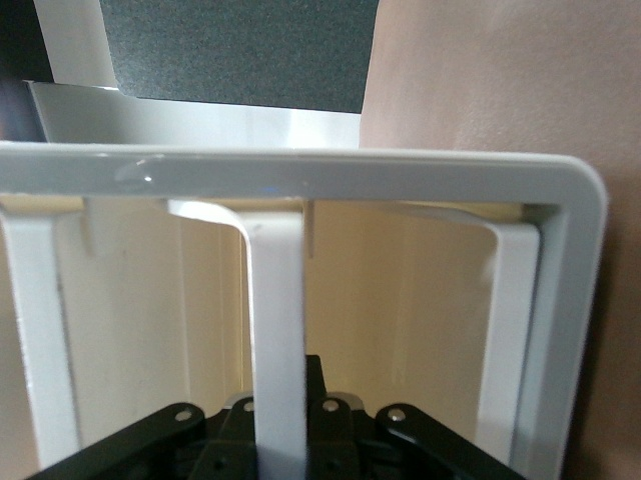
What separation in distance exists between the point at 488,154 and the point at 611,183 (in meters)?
0.045

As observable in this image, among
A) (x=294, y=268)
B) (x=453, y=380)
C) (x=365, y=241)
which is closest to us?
(x=294, y=268)

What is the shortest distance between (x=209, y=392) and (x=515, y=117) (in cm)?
21.4

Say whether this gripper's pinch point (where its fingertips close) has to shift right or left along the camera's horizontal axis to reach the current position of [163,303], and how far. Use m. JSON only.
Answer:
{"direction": "left", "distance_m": 0.063}

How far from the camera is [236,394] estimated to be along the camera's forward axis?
0.127 meters

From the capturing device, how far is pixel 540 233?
110 mm

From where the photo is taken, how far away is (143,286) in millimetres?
156

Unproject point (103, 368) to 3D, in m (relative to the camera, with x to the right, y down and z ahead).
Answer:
(-0.072, 0.041, 0.127)

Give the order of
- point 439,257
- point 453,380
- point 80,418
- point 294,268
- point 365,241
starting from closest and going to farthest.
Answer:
1. point 294,268
2. point 80,418
3. point 453,380
4. point 439,257
5. point 365,241

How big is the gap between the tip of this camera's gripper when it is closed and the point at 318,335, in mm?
126

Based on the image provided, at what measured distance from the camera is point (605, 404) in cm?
11.2

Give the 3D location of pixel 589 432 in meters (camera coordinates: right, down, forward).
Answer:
(0.081, 0.057, 0.117)

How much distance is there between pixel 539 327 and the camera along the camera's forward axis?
0.112 metres

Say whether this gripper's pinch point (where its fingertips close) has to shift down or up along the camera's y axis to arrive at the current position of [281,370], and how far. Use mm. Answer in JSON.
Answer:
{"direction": "up", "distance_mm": 30}

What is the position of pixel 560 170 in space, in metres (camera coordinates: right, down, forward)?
(0.061, -0.019, 0.100)

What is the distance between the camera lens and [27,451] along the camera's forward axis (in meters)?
0.170

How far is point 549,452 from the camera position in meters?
0.118

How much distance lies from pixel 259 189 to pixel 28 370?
0.276ft

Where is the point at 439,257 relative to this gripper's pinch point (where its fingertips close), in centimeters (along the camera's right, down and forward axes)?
(6.4, -5.6, 1.7)

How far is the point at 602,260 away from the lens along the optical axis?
11.6 cm

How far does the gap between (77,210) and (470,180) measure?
109mm

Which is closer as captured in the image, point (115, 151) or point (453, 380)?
point (115, 151)

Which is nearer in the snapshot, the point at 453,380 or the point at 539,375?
the point at 539,375

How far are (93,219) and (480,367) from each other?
13.1 centimetres

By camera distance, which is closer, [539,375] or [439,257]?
[539,375]

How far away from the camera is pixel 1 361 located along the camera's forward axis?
0.160 m

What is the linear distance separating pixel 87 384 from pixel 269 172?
0.288 ft
